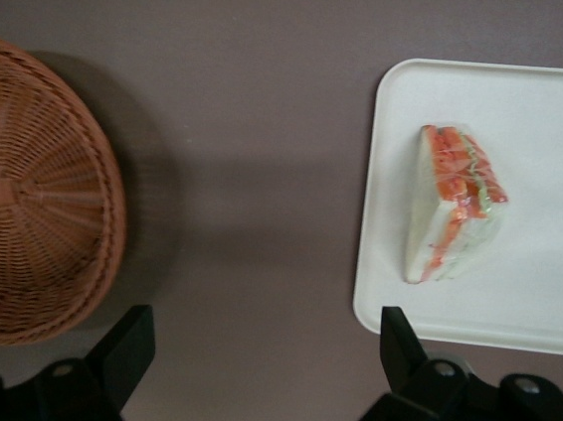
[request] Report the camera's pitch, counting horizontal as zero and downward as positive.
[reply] 74 degrees.
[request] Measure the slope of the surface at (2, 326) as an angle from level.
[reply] 57 degrees.
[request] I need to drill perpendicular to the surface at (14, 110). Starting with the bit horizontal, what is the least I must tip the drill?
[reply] 87 degrees.
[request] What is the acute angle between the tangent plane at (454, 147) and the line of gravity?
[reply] 23 degrees.
